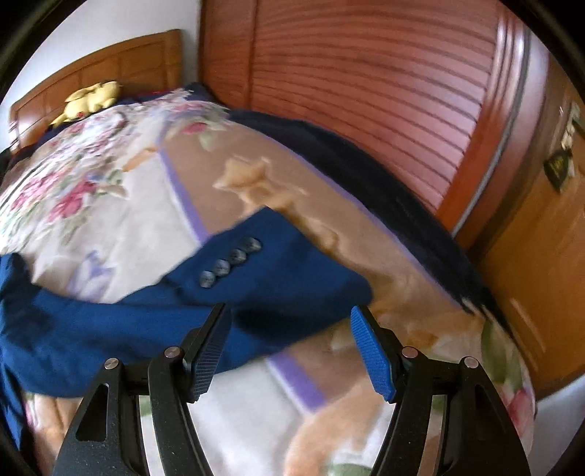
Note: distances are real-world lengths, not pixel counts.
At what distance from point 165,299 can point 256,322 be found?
0.241ft

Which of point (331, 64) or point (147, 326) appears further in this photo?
point (331, 64)

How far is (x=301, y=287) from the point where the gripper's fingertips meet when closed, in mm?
26

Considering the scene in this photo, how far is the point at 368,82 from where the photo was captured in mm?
264

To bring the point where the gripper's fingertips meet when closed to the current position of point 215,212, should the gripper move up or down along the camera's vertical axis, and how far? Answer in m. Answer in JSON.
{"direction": "up", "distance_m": 0.071}

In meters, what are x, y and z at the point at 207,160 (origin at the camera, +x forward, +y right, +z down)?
(0.260, -0.111, -0.111)

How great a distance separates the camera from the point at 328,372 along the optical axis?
0.12 meters

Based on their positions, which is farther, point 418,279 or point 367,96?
point 367,96

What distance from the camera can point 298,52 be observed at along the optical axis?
1.087ft

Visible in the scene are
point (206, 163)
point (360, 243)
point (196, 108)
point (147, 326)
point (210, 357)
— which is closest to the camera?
point (210, 357)

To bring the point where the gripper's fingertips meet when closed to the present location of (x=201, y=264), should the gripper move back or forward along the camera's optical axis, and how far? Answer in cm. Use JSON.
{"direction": "forward", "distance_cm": 4.2}

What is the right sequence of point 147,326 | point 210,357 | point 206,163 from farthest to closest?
point 206,163, point 147,326, point 210,357

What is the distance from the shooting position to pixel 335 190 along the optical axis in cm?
22.1

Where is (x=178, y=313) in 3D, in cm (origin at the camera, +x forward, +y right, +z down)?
(13.7, -7.9, 4.4)

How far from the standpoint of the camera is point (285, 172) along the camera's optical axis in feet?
0.77

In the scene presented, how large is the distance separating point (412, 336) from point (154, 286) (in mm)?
195

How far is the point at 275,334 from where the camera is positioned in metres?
0.14

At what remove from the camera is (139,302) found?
0.14 m

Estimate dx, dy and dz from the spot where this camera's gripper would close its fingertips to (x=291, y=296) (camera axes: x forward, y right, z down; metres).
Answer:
(0.020, -0.004, -0.005)

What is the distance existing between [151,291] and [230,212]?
0.334 ft

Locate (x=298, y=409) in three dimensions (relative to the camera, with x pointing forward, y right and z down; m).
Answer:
(0.109, 0.002, 0.093)

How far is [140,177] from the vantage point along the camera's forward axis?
10.76 inches

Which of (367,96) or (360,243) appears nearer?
(360,243)

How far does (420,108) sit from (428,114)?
0.01m

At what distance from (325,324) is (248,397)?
6.8cm

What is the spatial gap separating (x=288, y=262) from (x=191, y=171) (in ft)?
0.61

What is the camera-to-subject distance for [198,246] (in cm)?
19.2
